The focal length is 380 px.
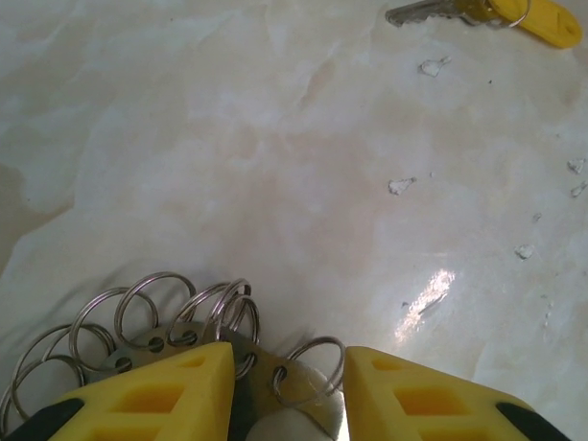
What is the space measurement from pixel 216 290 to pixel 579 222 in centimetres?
14.3

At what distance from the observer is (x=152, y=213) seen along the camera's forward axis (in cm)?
11.2

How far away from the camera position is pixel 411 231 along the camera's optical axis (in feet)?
0.432

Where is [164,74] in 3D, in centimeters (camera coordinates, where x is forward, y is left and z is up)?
(12.2, 4.2, 4.7)

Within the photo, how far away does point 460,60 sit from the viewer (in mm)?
152

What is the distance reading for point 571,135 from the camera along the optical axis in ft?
0.518

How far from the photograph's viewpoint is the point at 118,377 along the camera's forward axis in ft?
0.235

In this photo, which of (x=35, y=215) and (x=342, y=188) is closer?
(x=35, y=215)

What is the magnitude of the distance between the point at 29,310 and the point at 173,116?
2.73 inches

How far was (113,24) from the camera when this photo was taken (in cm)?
12.1

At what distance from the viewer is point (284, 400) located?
0.359ft

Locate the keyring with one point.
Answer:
(192,342)

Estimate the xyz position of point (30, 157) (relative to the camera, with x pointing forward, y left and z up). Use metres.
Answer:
(0.107, 0.077, 0.018)

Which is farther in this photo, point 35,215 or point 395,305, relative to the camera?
point 395,305

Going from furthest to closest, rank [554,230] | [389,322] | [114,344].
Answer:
[554,230]
[389,322]
[114,344]

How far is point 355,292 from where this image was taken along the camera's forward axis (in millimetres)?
123

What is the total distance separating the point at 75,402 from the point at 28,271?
0.056m

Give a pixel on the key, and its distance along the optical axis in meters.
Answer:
(484,10), 0.157 meters
